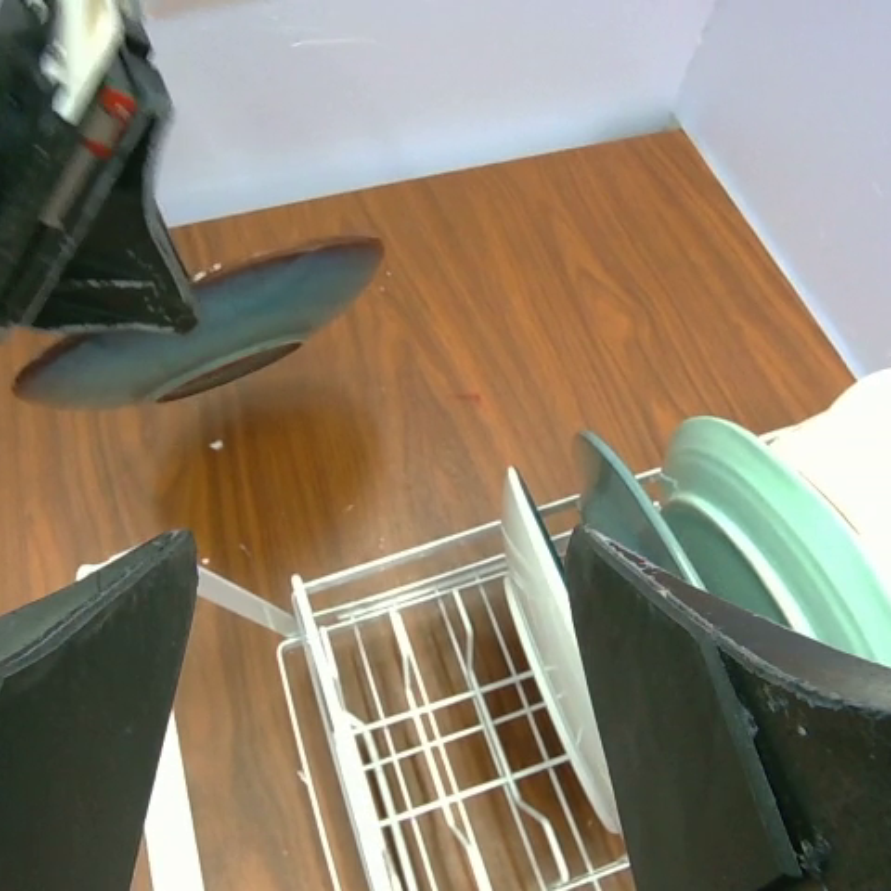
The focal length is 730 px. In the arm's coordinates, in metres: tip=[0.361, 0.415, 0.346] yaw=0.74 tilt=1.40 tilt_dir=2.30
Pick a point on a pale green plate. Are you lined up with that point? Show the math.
Pale green plate: at (769, 546)
Spot straight below the gripper: (372, 757)
Gap right in the image ~ 0.147 m
Gap up in the image ~ 0.046 m
Image right, in the arm's axes = (cos(yaw), sin(yaw)) = (cos(0.74), sin(0.74)) = (0.738, 0.674)
Image up, in the arm's axes = (-sin(yaw), cos(yaw)) = (-0.674, 0.738)
Move = gap right * image right + gap up * image up = 0.147 * (0.738, 0.674) + 0.046 * (-0.674, 0.738) = (0.077, 0.133) m
Goal = tip + move = (0.361, 0.415) + (0.077, 0.133) = (0.438, 0.548) m
Distance to move = sqrt(0.077**2 + 0.133**2) = 0.154 m
Lined up (within 0.02 m)? 0.154 >= 0.02, so no
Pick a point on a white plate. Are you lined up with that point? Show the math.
White plate: at (539, 598)
Spot straight below the gripper: (372, 757)
Gap right in the image ~ 0.058 m
Gap up in the image ~ 0.026 m
Image right, in the arm's axes = (cos(yaw), sin(yaw)) = (cos(0.74), sin(0.74)) = (0.738, 0.674)
Image up, in the arm's axes = (-sin(yaw), cos(yaw)) = (-0.674, 0.738)
Move = gap right * image right + gap up * image up = 0.058 * (0.738, 0.674) + 0.026 * (-0.674, 0.738) = (0.025, 0.058) m
Goal = tip + move = (0.361, 0.415) + (0.025, 0.058) = (0.386, 0.473) m
Distance to move = sqrt(0.025**2 + 0.058**2) = 0.063 m
Lined up (within 0.02 m)? 0.063 >= 0.02, so no
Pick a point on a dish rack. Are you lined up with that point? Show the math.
Dish rack: at (455, 780)
Spot straight below the gripper: (372, 757)
Gap right in the image ~ 0.049 m
Gap up in the image ~ -0.012 m
Image right, in the arm's axes = (cos(yaw), sin(yaw)) = (cos(0.74), sin(0.74)) = (0.738, 0.674)
Image up, in the arm's axes = (-sin(yaw), cos(yaw)) = (-0.674, 0.738)
Move = gap right * image right + gap up * image up = 0.049 * (0.738, 0.674) + (-0.012) * (-0.674, 0.738) = (0.044, 0.024) m
Goal = tip + move = (0.361, 0.415) + (0.044, 0.024) = (0.405, 0.439) m
Distance to move = sqrt(0.044**2 + 0.024**2) = 0.050 m
Lined up (within 0.02 m)? 0.050 >= 0.02, so no
